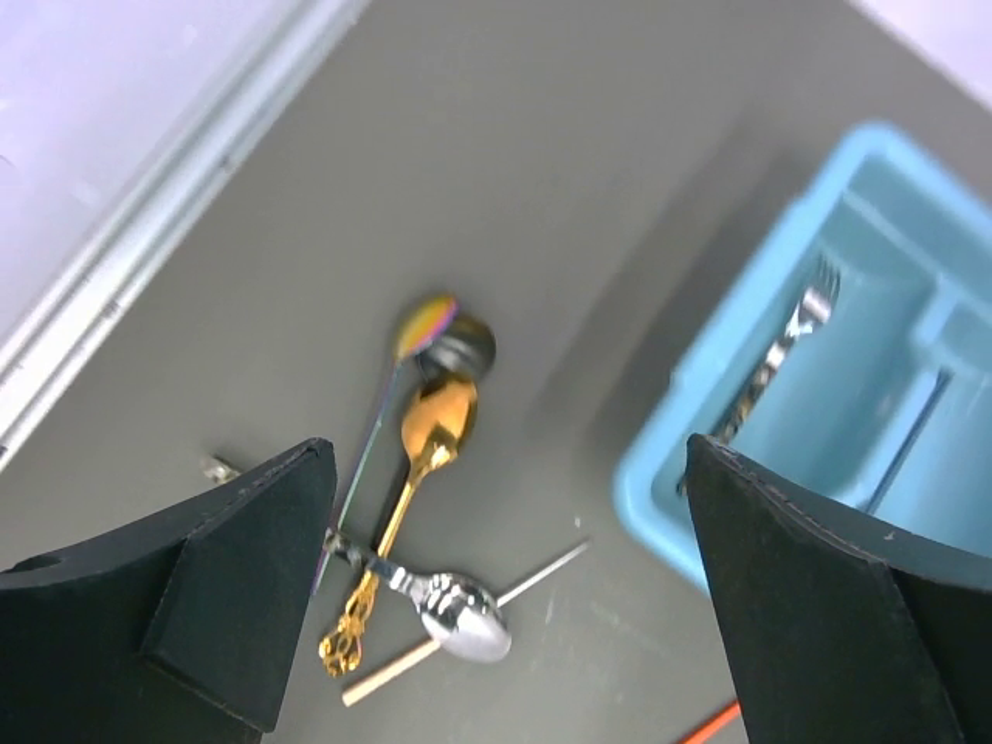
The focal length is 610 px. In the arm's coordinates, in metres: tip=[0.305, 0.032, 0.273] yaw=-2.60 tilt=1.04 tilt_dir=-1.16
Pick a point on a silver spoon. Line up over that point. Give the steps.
Silver spoon: pixel (458, 613)
Going straight down, the gripper lands at: (432, 460)
Error right in the image ≈ 0.016 m
Error up in the image ≈ -0.091 m
Image right, in the arm's axes = (cos(yaw), sin(yaw)) = (cos(-2.60), sin(-2.60)) = (-0.857, -0.516)
Image up, in the arm's axes = (-sin(yaw), cos(yaw)) = (0.516, -0.857)
Move = error right × image right + error up × image up = 0.016 × (-0.857, -0.516) + (-0.091) × (0.516, -0.857) = (-0.061, 0.070) m
Target = tip + move = (0.305, 0.032) + (-0.061, 0.070) = (0.244, 0.102) m
Distance to move = √((-0.061)² + 0.070²) = 0.093 m
Lined up already (within 0.02 m)? 0.093 ≥ 0.02, so no
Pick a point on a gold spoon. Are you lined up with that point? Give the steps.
Gold spoon: pixel (406, 496)
Going straight down, the gripper lands at: (432, 460)
Error right in the image ≈ -0.016 m
Error up in the image ≈ -0.022 m
Image right, in the arm's axes = (cos(yaw), sin(yaw)) = (cos(-2.60), sin(-2.60)) = (-0.857, -0.516)
Image up, in the arm's axes = (-sin(yaw), cos(yaw)) = (0.516, -0.857)
Move = error right × image right + error up × image up = -0.016 × (-0.857, -0.516) + (-0.022) × (0.516, -0.857) = (0.002, 0.027) m
Target = tip + move = (0.305, 0.032) + (0.002, 0.027) = (0.307, 0.059) m
Distance to move = √(0.002² + 0.027²) = 0.027 m
Lined up (within 0.02 m)? 0.027 ≥ 0.02, so no
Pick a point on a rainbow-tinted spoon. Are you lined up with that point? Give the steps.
Rainbow-tinted spoon: pixel (427, 324)
Going straight down, the gripper lands at: (432, 460)
Error right in the image ≈ -0.007 m
Error up in the image ≈ 0.084 m
Image right, in the arm's axes = (cos(yaw), sin(yaw)) = (cos(-2.60), sin(-2.60)) = (-0.857, -0.516)
Image up, in the arm's axes = (-sin(yaw), cos(yaw)) = (0.516, -0.857)
Move = error right × image right + error up × image up = -0.007 × (-0.857, -0.516) + 0.084 × (0.516, -0.857) = (0.049, -0.068) m
Target = tip + move = (0.305, 0.032) + (0.049, -0.068) = (0.354, -0.036) m
Distance to move = √(0.049² + (-0.068)²) = 0.084 m
Lined up (within 0.02 m)? 0.084 ≥ 0.02, so no
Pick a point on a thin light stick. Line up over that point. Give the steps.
Thin light stick: pixel (389, 675)
Going straight down, the gripper lands at: (432, 460)
Error right in the image ≈ -0.024 m
Error up in the image ≈ -0.133 m
Image right, in the arm's axes = (cos(yaw), sin(yaw)) = (cos(-2.60), sin(-2.60)) = (-0.857, -0.516)
Image up, in the arm's axes = (-sin(yaw), cos(yaw)) = (0.516, -0.857)
Move = error right × image right + error up × image up = -0.024 × (-0.857, -0.516) + (-0.133) × (0.516, -0.857) = (-0.048, 0.126) m
Target = tip + move = (0.305, 0.032) + (-0.048, 0.126) = (0.257, 0.158) m
Distance to move = √((-0.048)² + 0.126²) = 0.135 m
Lined up already (within 0.02 m)? 0.135 ≥ 0.02, so no
